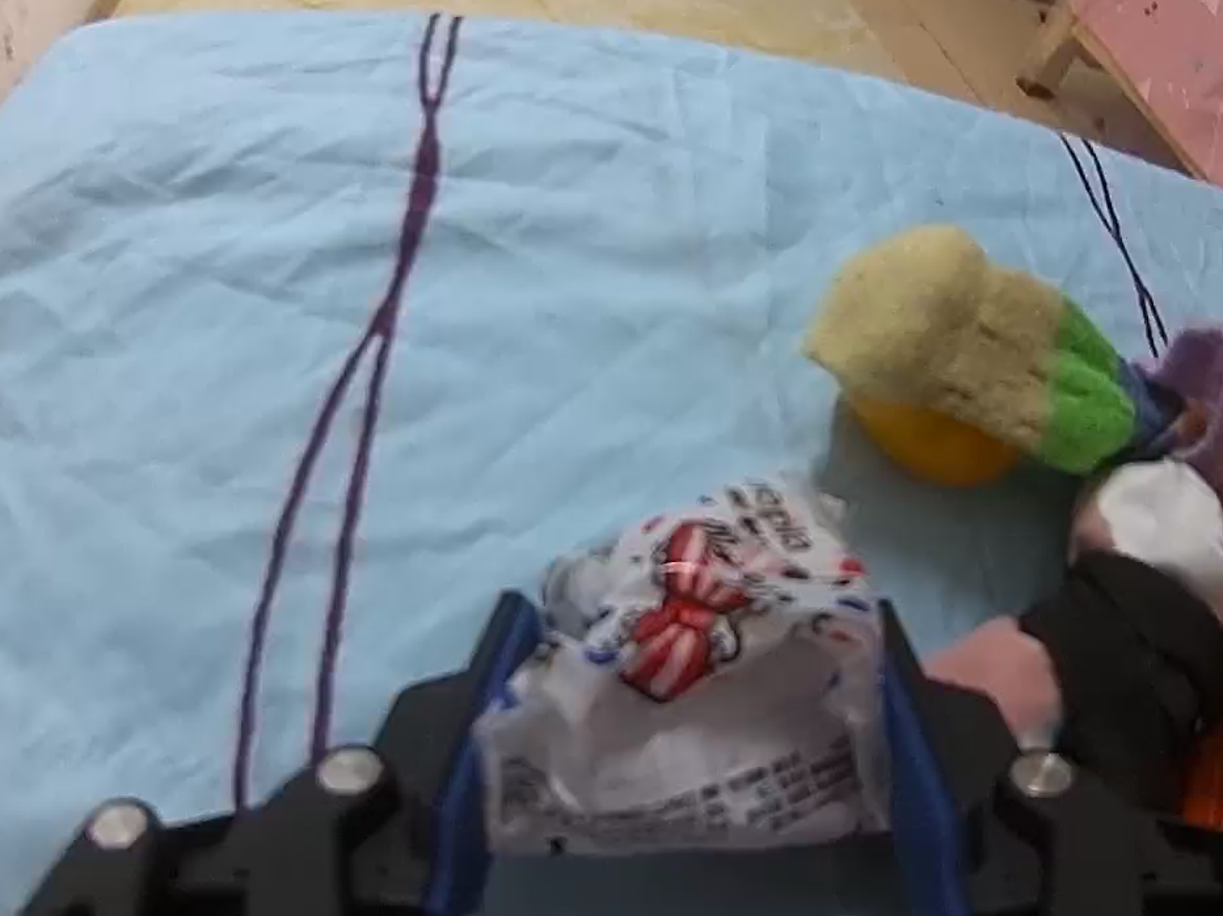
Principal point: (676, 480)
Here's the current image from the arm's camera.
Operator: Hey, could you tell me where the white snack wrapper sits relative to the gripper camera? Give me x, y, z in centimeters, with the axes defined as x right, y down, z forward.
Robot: (0.1, 3.2, 9.5)
